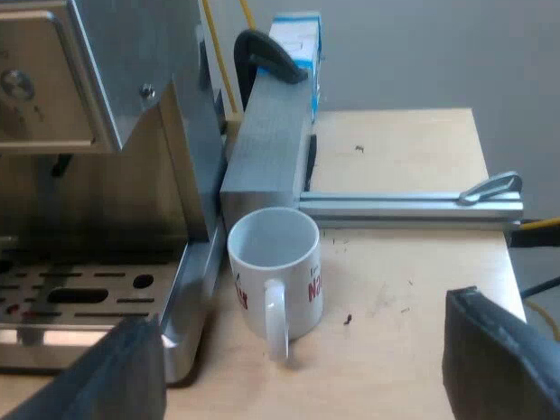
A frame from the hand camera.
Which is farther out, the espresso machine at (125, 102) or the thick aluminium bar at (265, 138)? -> The thick aluminium bar
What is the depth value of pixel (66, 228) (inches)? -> ~21.9 in
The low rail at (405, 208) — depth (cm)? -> ~59.9 cm
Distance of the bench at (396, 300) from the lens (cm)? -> ~53.8 cm
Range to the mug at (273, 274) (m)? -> ~0.455 m
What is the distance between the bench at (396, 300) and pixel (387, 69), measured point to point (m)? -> ~0.976 m
